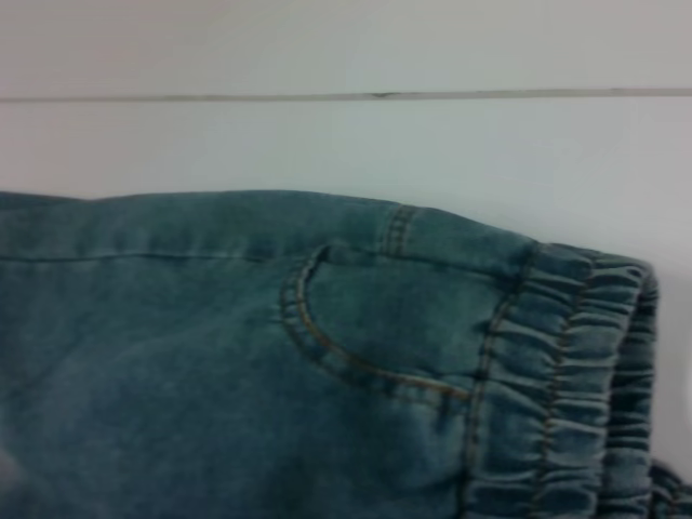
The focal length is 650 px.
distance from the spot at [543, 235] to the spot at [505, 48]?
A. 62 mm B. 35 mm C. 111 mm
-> C
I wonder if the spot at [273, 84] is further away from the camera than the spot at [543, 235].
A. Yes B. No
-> A
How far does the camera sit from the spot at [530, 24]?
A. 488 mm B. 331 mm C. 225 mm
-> B
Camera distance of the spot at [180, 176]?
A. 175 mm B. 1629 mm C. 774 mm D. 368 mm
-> D
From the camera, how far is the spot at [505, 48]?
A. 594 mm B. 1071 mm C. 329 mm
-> C
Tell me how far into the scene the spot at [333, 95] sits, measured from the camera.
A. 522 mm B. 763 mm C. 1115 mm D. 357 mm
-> D
